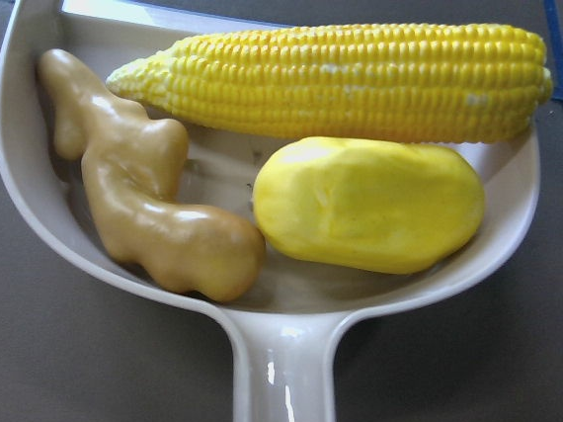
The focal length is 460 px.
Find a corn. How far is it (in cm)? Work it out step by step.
Pixel: (399, 83)
Opposite edges: (107, 83), (551, 83)
Span in pixels = 551 - 107 = 444 px
Real span: about 18.6 cm
Depth = focal length * real span / span in pixels = 460 * 18.6 / 444 = 19.3 cm
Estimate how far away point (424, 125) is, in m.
0.183
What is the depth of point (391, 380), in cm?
21.8
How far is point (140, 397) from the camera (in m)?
0.192
